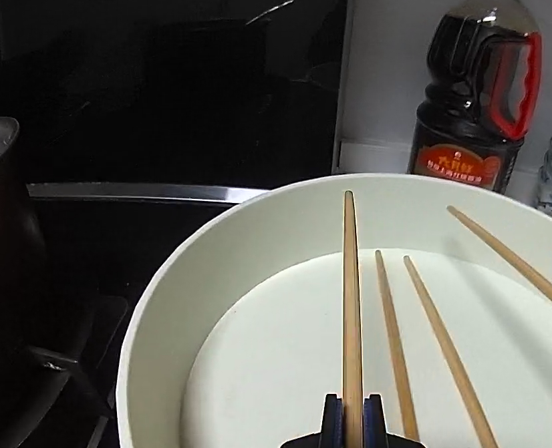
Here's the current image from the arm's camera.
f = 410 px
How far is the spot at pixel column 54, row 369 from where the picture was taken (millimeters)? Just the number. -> 181
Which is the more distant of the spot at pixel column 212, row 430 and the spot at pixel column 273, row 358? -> spot at pixel column 273, row 358
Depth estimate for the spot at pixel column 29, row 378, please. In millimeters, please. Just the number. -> 177
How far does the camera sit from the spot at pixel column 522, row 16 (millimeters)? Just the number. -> 260
